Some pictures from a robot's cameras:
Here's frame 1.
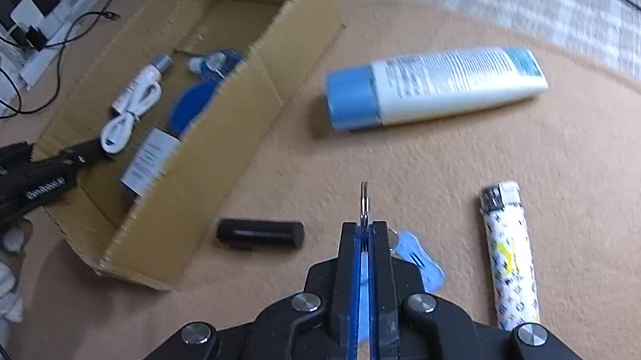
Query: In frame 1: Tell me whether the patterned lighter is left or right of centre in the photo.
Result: Right
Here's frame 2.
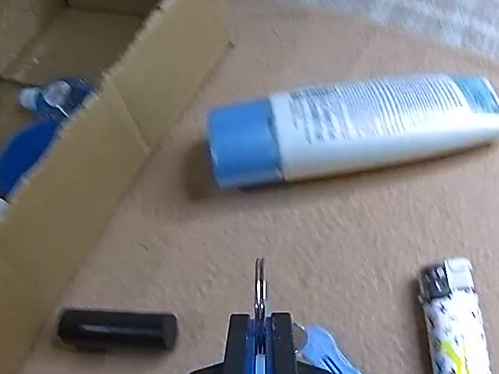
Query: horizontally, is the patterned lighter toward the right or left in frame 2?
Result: Right
